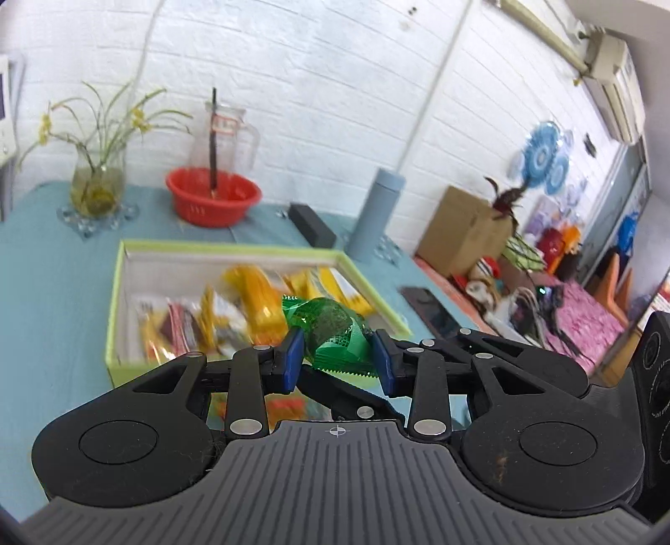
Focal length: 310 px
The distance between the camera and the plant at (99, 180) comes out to 15.7 in.
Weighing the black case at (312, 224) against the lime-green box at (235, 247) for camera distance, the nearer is the lime-green box.
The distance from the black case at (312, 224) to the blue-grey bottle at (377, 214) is 5.3 in.
